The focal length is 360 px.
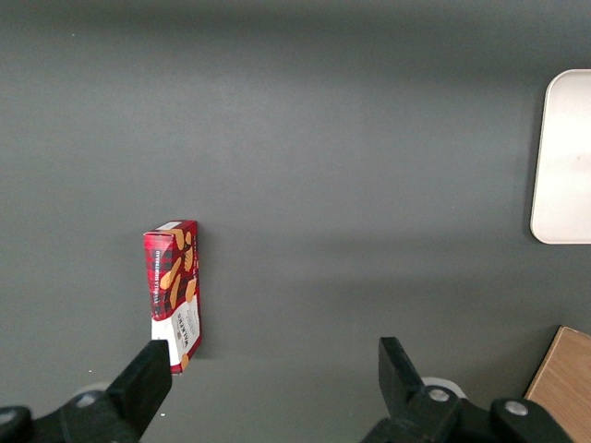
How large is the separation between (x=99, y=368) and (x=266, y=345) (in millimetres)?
275

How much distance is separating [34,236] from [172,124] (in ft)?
0.899

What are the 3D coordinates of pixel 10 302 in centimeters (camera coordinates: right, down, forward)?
(-44.8, 11.8, 55.5)

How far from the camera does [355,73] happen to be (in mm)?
521

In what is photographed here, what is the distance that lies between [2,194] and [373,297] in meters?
0.537

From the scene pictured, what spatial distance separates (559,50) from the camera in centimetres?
52.4

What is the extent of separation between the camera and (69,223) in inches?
21.33

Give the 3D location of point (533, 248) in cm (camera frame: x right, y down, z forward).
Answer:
(37.6, 3.6, 56.9)

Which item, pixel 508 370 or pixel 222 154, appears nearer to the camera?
pixel 222 154

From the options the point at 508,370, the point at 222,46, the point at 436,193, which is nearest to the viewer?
the point at 222,46

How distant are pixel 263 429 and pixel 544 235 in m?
0.554

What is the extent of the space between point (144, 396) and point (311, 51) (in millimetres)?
508

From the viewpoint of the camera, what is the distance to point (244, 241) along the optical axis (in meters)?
0.554

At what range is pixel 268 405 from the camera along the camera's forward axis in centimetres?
59.2

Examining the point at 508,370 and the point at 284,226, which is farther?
the point at 508,370

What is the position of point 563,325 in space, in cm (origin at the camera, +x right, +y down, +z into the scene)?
(43.6, 16.2, 58.4)

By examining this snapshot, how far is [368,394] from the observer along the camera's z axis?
602 mm

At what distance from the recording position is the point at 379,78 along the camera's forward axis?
0.523 m

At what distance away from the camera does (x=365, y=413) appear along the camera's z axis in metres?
0.605

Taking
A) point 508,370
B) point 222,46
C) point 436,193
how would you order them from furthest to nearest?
point 508,370
point 436,193
point 222,46

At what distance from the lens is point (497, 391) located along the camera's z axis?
0.609m

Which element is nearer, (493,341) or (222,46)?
(222,46)

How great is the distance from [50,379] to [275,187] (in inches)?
18.93
